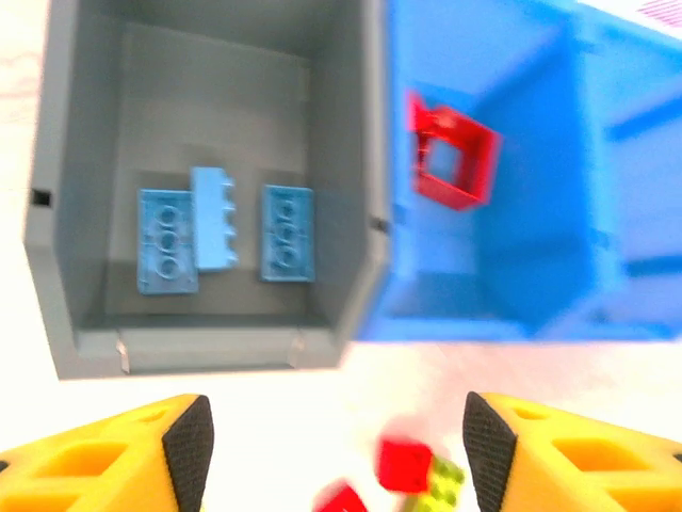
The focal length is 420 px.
remaining stroke from the gripper tips to the grey bin @ (64, 213)	95 mm
side offset from the gripper to the grey bin @ (64, 213)	left by 113 mm
up-down alignment to the grey bin @ (64, 213), tool frame	up by 13 mm
